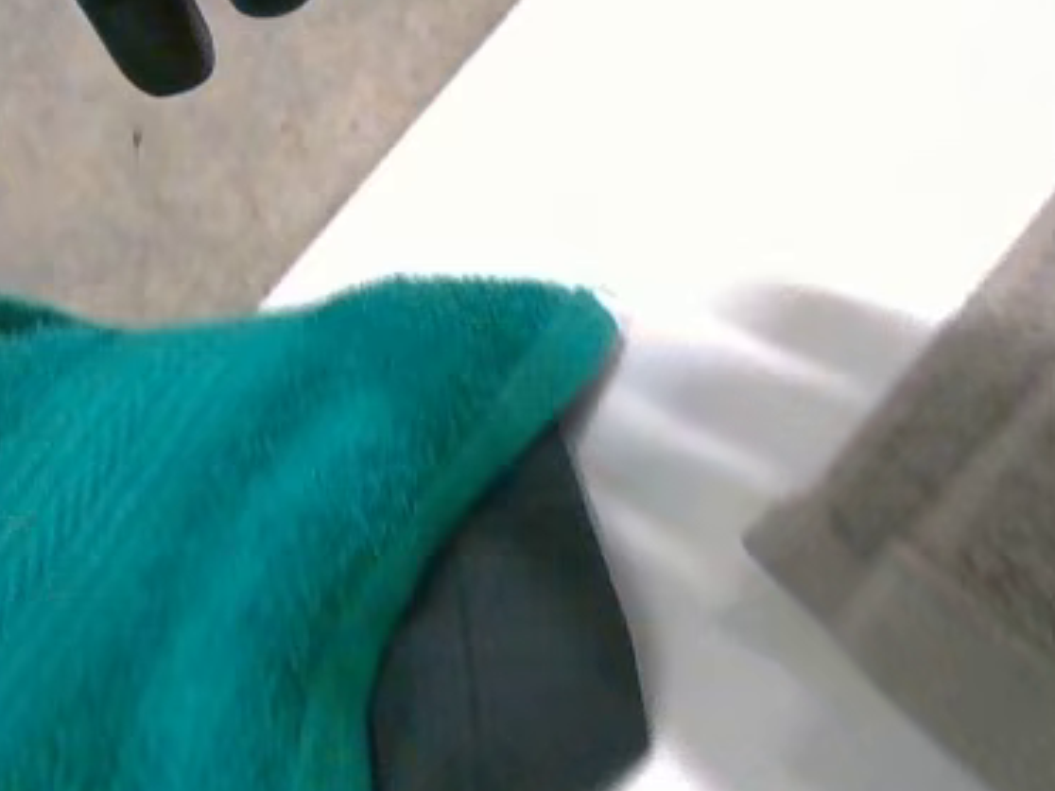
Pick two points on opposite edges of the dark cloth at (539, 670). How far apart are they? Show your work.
Physical size ≈ 4.8 cm
Edges: (382, 674), (640, 668)
Size in pixels = √((640 − 382)² + (674 − 668)²) = 258 px
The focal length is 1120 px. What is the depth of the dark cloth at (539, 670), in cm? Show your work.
Distance from the camera = focal length × physical size / size in pixels = 1120 × 4.8 / 258 = 20.8 cm
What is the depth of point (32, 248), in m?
0.54
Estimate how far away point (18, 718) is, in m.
0.18
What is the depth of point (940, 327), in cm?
21.6
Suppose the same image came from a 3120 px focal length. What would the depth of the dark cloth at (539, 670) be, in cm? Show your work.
Distance from the camera = focal length × physical size / size in pixels = 3120 × 4.8 / 258 = 58.0 cm
